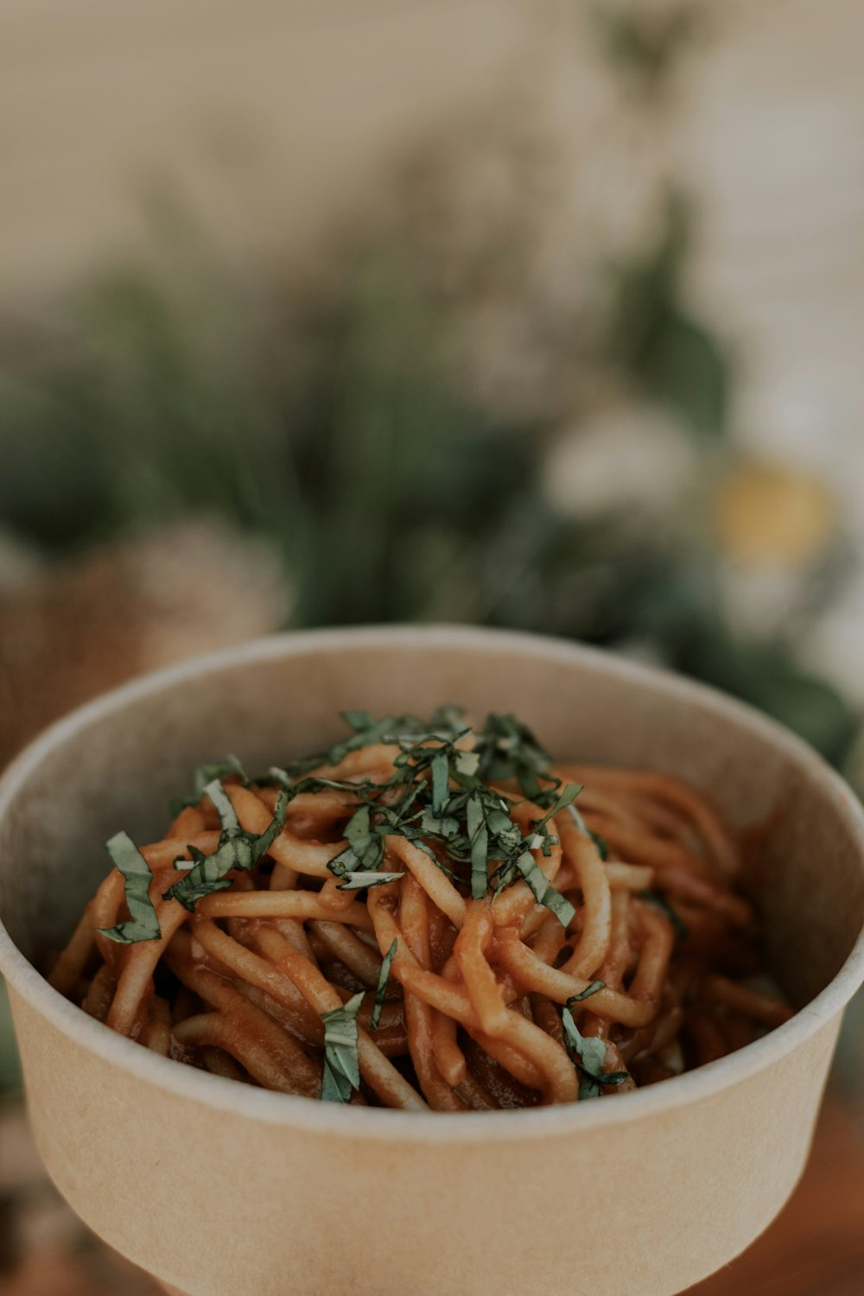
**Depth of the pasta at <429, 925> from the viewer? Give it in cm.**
30.1 centimetres from the camera.

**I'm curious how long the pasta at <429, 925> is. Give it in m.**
Looks like 0.115 metres.

